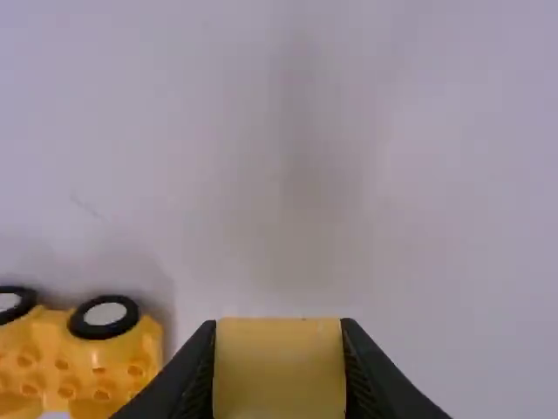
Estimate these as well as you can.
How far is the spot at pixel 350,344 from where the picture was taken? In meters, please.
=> 0.076 meters
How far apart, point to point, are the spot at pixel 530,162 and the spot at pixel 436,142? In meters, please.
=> 0.041 meters
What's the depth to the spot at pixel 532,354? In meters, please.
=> 0.171 meters
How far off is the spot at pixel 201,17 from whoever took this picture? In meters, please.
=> 0.119 meters
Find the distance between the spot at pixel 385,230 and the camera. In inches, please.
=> 5.8 inches
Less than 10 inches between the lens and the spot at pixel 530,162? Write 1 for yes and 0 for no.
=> 1
